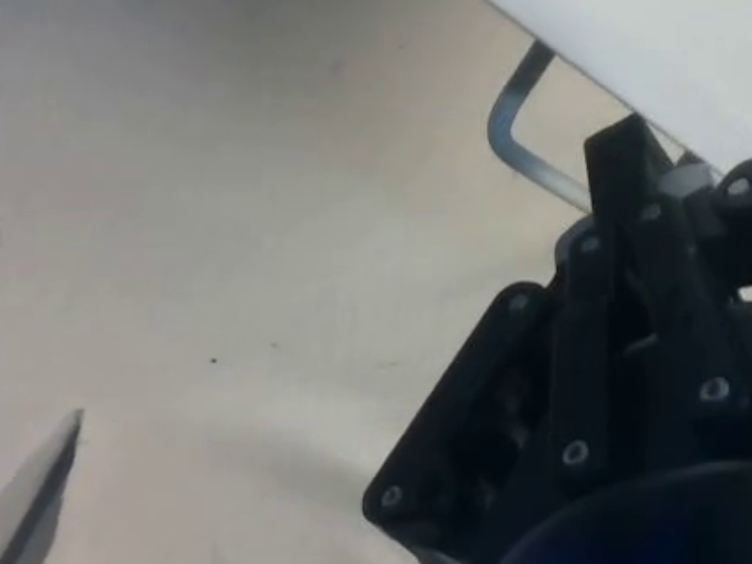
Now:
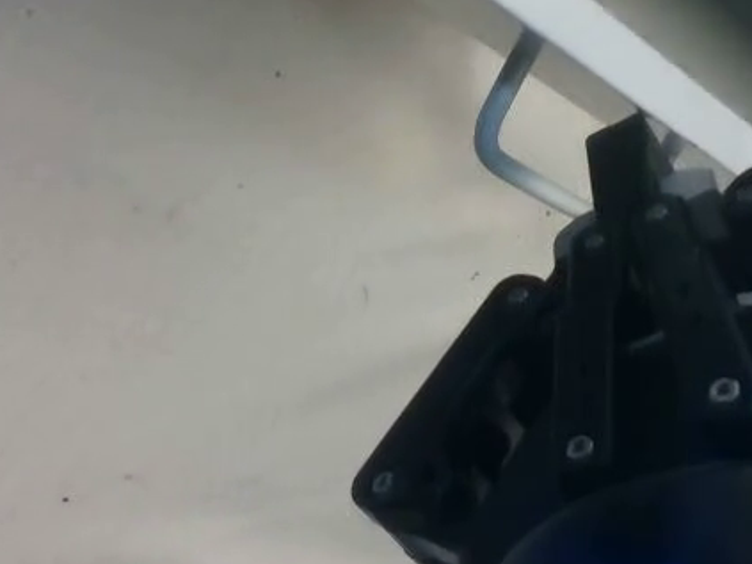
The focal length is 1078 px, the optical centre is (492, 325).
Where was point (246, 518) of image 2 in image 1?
[381, 403]
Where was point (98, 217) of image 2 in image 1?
[263, 67]
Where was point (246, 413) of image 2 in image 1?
[389, 292]
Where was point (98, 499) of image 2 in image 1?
[244, 364]
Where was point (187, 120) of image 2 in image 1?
out of view
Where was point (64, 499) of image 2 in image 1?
[212, 360]
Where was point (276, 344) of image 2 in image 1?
[423, 222]
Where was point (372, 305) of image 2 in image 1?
[519, 191]
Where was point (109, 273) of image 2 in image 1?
[270, 127]
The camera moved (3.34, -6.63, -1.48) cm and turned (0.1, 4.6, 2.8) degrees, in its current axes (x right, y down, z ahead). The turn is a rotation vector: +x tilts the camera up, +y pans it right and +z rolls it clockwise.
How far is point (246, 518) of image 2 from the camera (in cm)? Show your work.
In image 1: (381, 403)
Lens distortion: small
Corrected for the turn = (381, 403) rotated by (-0.1, -4.6, -2.8) degrees = (297, 413)
Parallax in y = 413 - 518 = -105 px
Pixels from centre = 413 - 325 = 88 px
Depth = (focal length * move down - pixels from centre * move ahead) / parallax = (1078 * (-6.63) - 88 * (-1.48)) / (-105) = (-7147.14 - (-130.24)) / (-105) = -7016.9 / (-105) = 66.8 cm
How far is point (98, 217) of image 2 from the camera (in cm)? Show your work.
In image 1: (263, 67)
Lens distortion: small
Corrected for the turn = (263, 67) rotated by (-0.1, -4.6, -2.8) degrees = (158, 77)
Parallax in y = 77 - 217 = -140 px
Pixels from centre = 77 - 325 = -248 px
Depth = (focal length * move down - pixels from centre * move ahead) / parallax = (1078 * (-6.63) - (-248) * (-1.48)) / (-140) = (-7147.14 - 367.04) / (-140) = -7514.18 / (-140) = 53.7 cm
